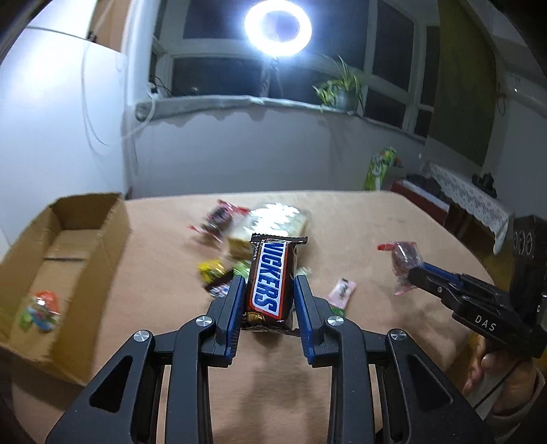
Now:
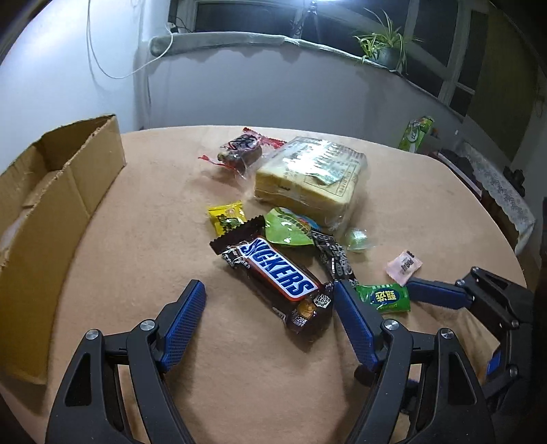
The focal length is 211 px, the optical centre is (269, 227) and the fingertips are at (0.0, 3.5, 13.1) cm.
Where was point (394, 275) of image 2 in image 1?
[334, 303]
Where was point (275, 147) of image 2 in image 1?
[242, 214]
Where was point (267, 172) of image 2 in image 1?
[235, 238]
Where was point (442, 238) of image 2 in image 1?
[385, 264]
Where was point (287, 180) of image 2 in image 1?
[248, 243]
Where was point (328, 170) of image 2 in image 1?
[279, 231]
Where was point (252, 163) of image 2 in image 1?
[225, 229]
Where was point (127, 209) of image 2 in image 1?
[139, 266]
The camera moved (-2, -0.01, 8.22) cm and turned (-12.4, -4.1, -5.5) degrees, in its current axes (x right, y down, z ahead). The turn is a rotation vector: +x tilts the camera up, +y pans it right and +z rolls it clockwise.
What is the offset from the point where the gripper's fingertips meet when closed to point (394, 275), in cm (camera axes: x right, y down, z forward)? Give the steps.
Match in image 1: (334, 303)
Lens distortion: too large to triangulate
Estimated depth ≈ 14.4 cm
Right of the camera ≈ 9.9 cm
Down from the camera ≈ 3.8 cm
Offset = (right, down, depth) − fingertips = (9.9, 3.8, 14.4) − (0.0, 3.5, 13.1) = (9.9, 0.3, 1.3) cm
Is that point where the fingertips would close? no
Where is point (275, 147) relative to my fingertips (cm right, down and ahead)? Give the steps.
Match in image 1: (242, 214)
Lens distortion: too large to triangulate
Estimated depth ≈ 22.5 cm
Right of the camera ≈ 0.7 cm
Down from the camera ≈ -9.0 cm
Offset = (right, down, depth) − fingertips = (0.7, -9.0, 22.5) − (0.0, 3.5, 13.1) = (0.7, -12.5, 9.4) cm
Is that point where the fingertips would close? no
